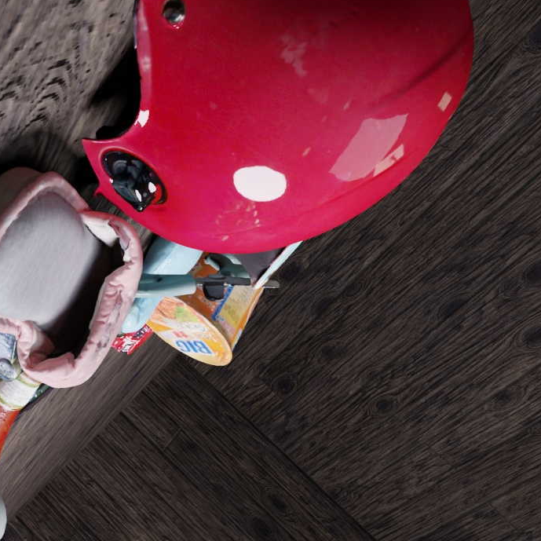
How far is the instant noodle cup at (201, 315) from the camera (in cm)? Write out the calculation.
Edges: (214, 266), (171, 347)
Physical size ≈ 11.4 cm
Size in the image = √((214 - 171)² + (347 - 266)²) = 92 px
Focal length ≈ 720 px
Depth = focal length · physical size / size in the image = 720 · 11.4 / 92 = 89.2 cm
